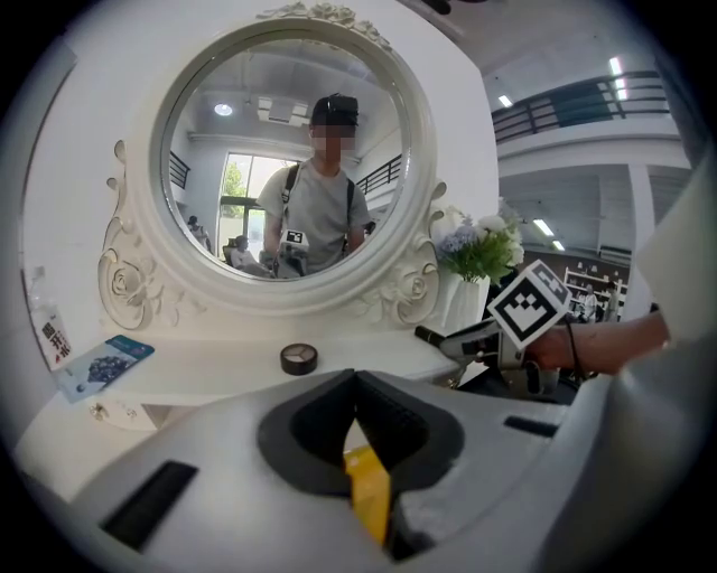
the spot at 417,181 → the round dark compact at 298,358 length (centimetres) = 35.1
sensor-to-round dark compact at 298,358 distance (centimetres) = 19.6
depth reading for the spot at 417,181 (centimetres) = 27.8
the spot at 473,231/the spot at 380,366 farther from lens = spot at 473,231
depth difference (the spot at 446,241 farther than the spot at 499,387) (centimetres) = 12.4
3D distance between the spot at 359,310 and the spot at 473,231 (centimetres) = 29.0
